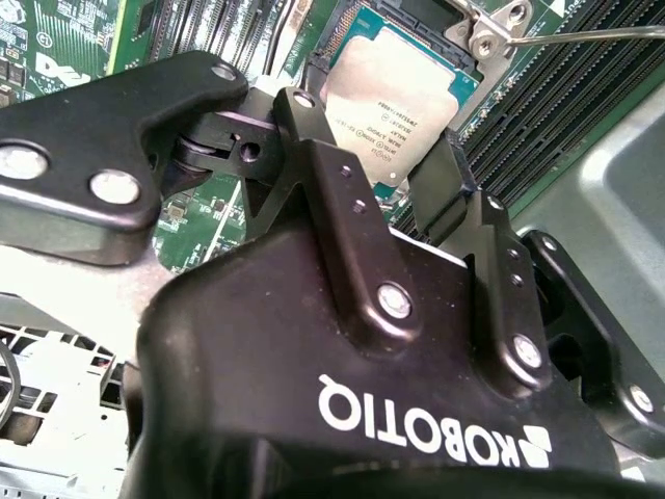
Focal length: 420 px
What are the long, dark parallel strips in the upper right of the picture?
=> Memory slots
delta depth the surface at (75, 481) vs the cpu near (400, 99) in cm? Number only.
=> 8.1
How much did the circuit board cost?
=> The photo doesn't show what the circuit board cost, so I can't tell.
Find the distance between the surface at (268, 92) and the camera. Measure in cm. Number only.
=> 11.2
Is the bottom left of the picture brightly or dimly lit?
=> Brightly lit, nearly washed out
